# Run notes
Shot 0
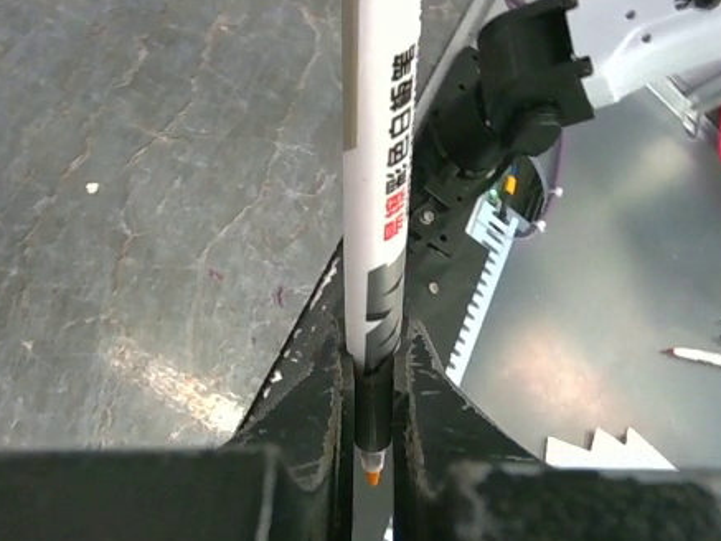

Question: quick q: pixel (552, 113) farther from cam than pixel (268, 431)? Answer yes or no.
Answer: Yes

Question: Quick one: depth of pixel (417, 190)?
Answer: 0.499 m

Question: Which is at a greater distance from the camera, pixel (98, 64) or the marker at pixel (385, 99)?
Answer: Pixel (98, 64)

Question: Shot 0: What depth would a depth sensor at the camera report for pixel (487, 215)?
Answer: 0.536 m

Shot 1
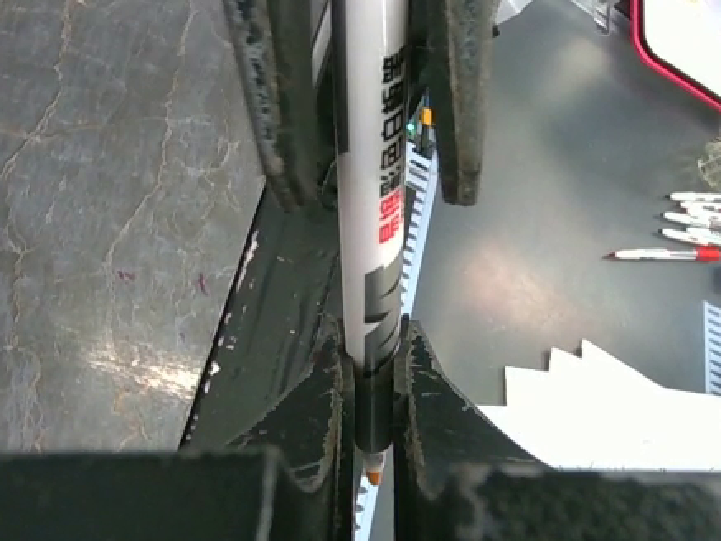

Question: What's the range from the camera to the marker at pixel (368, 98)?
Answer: 0.087 m

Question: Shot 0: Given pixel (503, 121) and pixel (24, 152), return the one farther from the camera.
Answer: Pixel (503, 121)

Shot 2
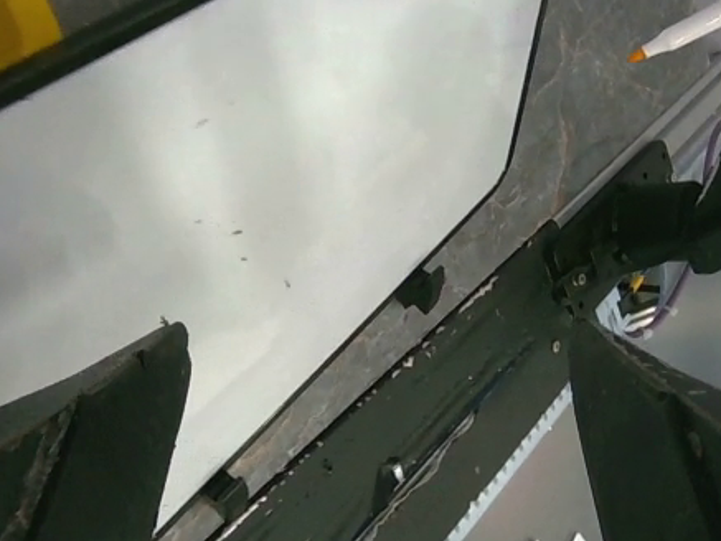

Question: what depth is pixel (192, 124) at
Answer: 0.168 m

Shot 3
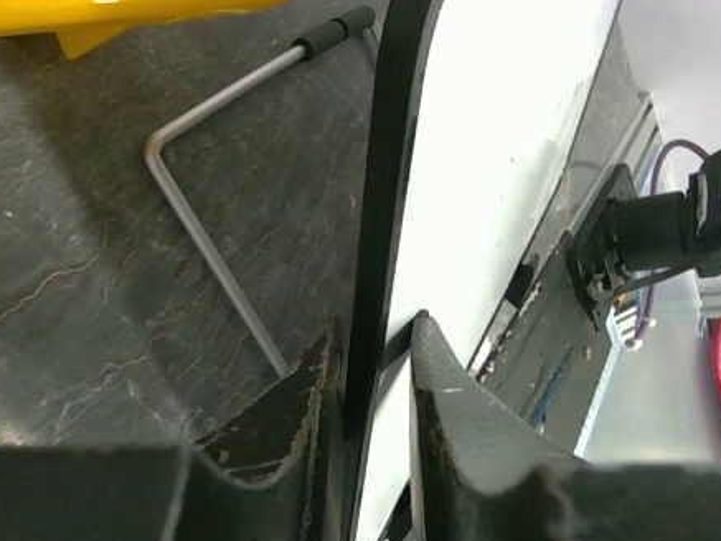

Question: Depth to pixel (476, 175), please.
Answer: 0.153 m

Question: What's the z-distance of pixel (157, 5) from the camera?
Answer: 0.138 m

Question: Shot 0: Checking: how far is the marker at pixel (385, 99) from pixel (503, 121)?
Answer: 0.371 m

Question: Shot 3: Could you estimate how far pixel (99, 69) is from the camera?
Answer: 0.193 m

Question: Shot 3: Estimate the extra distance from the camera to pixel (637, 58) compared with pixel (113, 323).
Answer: 0.548 m

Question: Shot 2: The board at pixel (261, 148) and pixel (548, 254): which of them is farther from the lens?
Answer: Pixel (548, 254)

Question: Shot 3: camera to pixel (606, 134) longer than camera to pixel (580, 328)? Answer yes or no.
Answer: Yes

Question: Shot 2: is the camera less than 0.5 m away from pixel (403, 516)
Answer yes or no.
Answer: Yes

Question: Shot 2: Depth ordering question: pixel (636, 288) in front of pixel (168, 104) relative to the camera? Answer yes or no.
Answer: No

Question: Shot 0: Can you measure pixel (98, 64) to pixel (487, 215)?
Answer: 0.311 m

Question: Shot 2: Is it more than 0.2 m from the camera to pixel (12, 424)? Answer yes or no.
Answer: No

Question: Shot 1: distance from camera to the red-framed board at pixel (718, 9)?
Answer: 0.794 m

